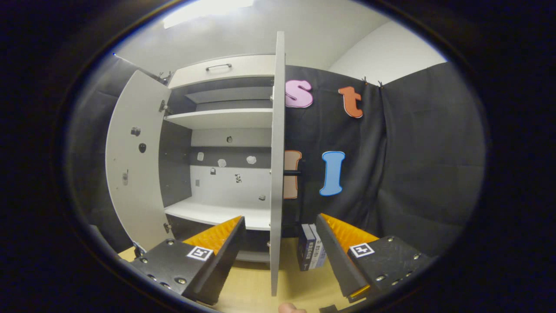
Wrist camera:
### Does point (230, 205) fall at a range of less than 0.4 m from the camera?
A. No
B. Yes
A

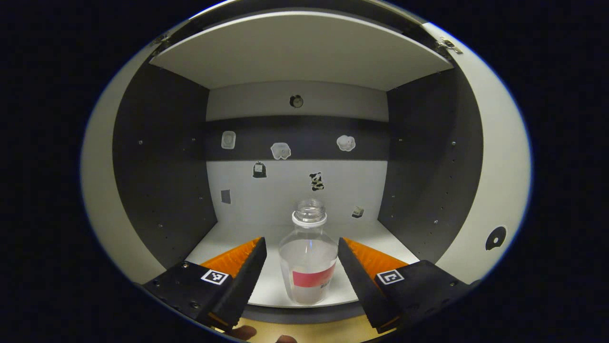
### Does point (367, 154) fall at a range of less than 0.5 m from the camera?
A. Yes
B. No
A

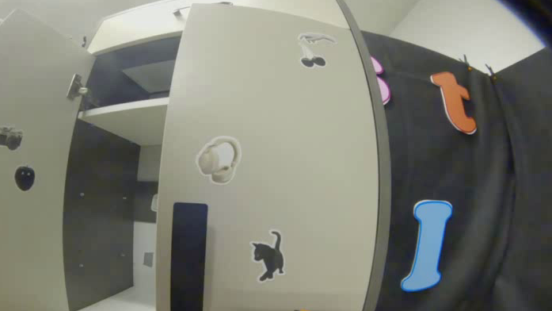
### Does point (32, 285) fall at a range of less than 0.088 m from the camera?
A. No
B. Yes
A

